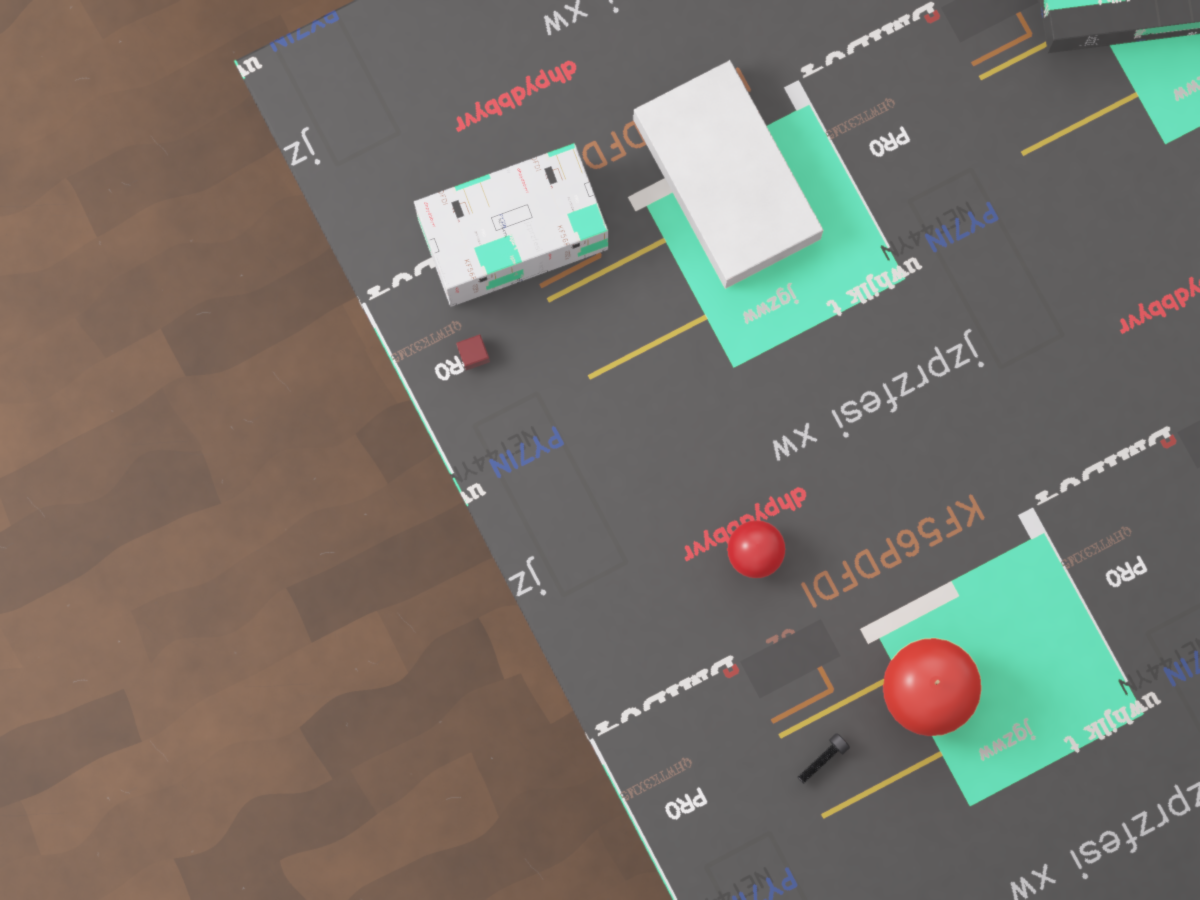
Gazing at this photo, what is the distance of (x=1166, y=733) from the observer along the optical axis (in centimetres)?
262.2

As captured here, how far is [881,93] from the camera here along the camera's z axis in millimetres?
2698

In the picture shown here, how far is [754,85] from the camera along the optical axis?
2699 millimetres

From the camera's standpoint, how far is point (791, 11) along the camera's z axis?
2.71 m

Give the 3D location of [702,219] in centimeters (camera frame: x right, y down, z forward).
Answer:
(7.7, -17.3, 264.9)

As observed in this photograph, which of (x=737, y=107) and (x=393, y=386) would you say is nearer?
(x=737, y=107)

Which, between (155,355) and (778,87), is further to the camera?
(155,355)

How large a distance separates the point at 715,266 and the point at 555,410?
16.2 centimetres

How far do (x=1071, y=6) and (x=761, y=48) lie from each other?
0.778 feet

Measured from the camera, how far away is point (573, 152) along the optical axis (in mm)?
2622

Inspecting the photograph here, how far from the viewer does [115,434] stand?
10.810 feet

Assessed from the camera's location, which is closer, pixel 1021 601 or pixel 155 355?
pixel 1021 601

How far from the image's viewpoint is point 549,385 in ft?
8.74

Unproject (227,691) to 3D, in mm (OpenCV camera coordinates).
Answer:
(-344, 223, 3258)

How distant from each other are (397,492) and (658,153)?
2.363 feet

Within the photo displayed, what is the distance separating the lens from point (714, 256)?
2645 millimetres

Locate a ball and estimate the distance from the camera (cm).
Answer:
[756, 549], 260.1 cm

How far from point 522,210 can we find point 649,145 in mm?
127
